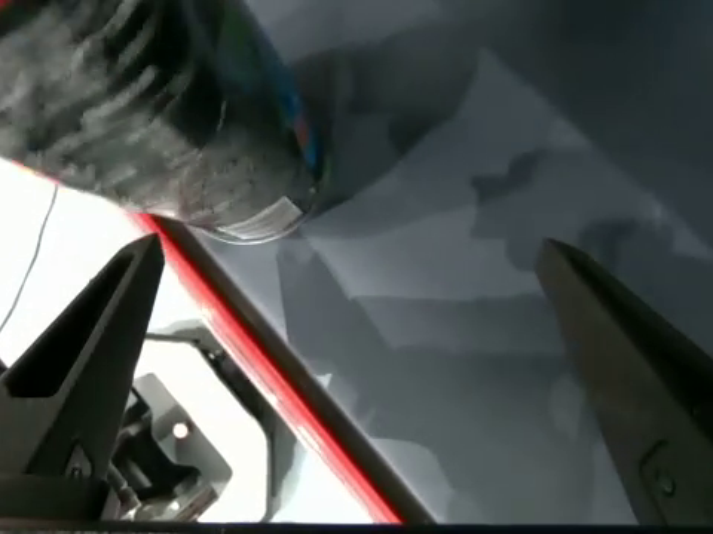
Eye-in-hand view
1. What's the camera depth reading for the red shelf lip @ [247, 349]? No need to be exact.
20cm
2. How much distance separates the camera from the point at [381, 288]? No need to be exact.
21cm
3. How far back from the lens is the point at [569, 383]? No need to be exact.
20cm
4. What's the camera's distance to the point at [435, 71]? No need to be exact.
22cm
